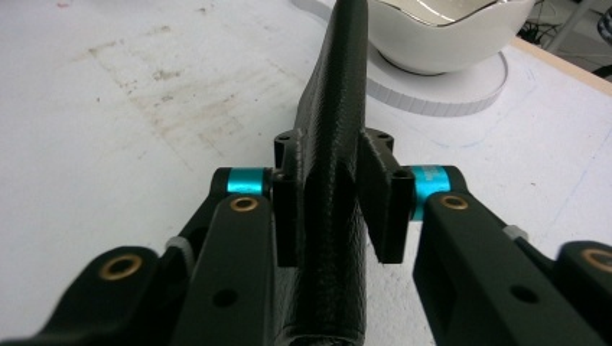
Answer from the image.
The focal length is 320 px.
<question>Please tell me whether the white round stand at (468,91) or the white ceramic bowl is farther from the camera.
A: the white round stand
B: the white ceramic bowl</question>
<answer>A: the white round stand</answer>
